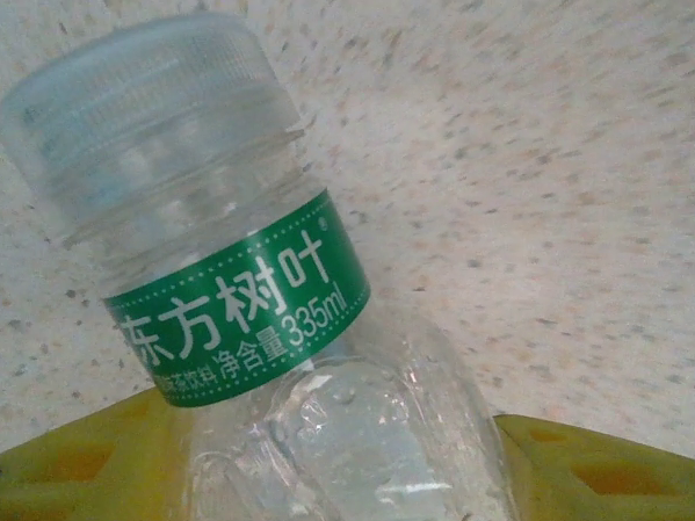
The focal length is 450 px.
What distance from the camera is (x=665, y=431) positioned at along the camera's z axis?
169 millimetres

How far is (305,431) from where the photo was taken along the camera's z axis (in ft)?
0.266

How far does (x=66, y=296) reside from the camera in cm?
12.7

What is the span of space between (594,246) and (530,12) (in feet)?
0.260

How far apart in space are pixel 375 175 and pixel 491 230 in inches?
1.67

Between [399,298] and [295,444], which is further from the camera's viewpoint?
[399,298]

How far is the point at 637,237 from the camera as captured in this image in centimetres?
15.7

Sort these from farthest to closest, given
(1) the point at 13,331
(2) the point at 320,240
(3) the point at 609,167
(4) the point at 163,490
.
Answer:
(3) the point at 609,167, (1) the point at 13,331, (2) the point at 320,240, (4) the point at 163,490

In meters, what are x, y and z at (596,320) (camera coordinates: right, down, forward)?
(0.088, 0.021, 0.158)

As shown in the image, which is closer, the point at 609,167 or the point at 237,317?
the point at 237,317

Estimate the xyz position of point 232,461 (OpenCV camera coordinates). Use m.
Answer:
(-0.018, 0.032, 0.071)

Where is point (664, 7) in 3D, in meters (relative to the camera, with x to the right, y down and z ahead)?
(0.104, -0.083, 0.147)

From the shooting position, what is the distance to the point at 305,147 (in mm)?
133

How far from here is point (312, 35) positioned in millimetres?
130

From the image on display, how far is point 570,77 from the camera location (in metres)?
0.145

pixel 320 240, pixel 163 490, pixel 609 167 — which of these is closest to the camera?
pixel 163 490

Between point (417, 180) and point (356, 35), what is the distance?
46 mm

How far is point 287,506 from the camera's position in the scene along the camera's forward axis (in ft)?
0.271

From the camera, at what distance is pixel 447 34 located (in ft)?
0.447

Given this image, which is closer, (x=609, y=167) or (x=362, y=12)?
(x=362, y=12)

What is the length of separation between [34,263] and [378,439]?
10.7cm

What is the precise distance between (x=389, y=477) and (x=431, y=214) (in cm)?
8.3
